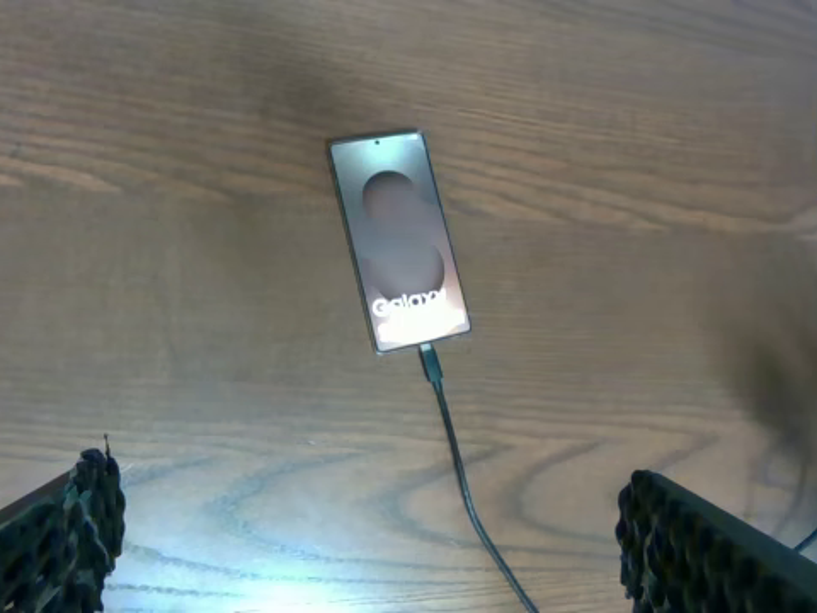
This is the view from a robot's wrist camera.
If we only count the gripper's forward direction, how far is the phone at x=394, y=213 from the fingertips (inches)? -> 13.3in
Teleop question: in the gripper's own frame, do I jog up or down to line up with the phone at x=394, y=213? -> down
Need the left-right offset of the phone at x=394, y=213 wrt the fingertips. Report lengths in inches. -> 0.4in right
